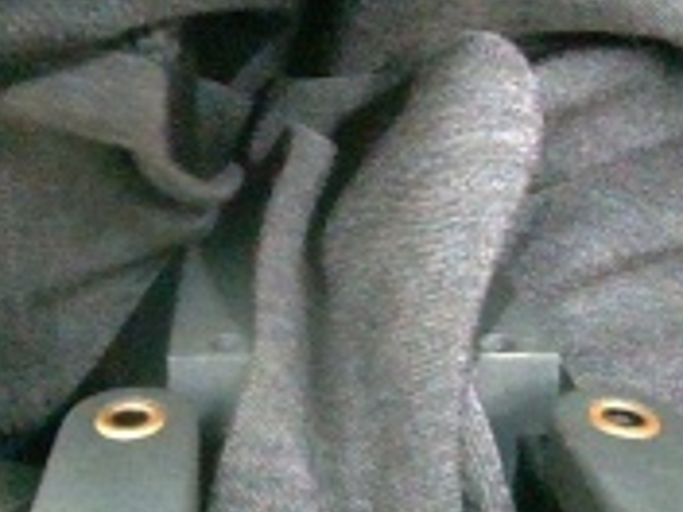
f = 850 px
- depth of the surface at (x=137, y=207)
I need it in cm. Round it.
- 9 centimeters
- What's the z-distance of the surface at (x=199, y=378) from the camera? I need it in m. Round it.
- 0.08 meters
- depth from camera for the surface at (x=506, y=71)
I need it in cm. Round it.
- 9 centimeters
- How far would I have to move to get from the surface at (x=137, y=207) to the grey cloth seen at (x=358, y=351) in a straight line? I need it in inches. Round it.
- 1 inch
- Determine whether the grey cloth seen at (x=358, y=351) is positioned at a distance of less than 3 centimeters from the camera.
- no
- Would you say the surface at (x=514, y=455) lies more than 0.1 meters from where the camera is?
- no
